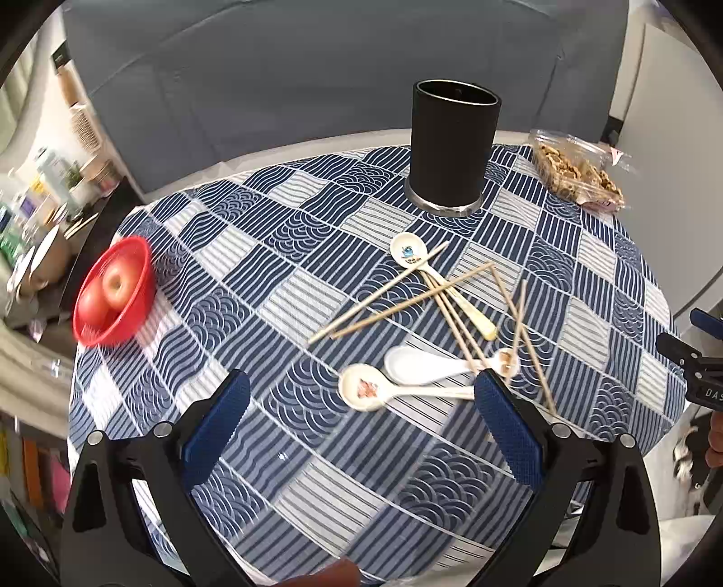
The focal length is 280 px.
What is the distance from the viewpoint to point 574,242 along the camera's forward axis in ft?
1.05

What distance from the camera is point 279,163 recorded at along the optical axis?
0.46m

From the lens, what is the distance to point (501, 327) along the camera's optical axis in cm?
26.4

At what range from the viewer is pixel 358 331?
0.28 meters

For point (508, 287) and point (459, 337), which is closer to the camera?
point (459, 337)

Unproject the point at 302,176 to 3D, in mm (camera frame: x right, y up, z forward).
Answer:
(-92, 189, 416)

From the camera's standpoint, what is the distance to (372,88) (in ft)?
1.30

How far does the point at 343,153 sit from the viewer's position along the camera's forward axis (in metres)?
0.45

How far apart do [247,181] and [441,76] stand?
39.9 cm

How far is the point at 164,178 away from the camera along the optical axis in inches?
18.51

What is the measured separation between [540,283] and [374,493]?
0.29 m

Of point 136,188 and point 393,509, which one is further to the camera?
point 136,188

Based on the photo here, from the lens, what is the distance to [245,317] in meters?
0.29

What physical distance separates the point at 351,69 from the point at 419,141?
0.22 meters

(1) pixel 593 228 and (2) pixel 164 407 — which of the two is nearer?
(2) pixel 164 407

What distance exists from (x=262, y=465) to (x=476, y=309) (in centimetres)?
25.7

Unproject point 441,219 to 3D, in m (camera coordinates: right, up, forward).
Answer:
(0.107, 0.098, 0.350)

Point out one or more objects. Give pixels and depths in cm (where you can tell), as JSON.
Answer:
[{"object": "blue-and-white patchwork tablecloth", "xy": [280, 316], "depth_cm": 28.9}, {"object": "tall black utensil holder", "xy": [454, 144], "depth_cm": 26.8}, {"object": "blue motif", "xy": [409, 250], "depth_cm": 32.0}, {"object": "plain white spoon", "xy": [420, 363], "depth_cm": 25.1}, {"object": "red bowl", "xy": [115, 293]}, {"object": "red motif", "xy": [366, 388], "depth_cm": 24.2}]
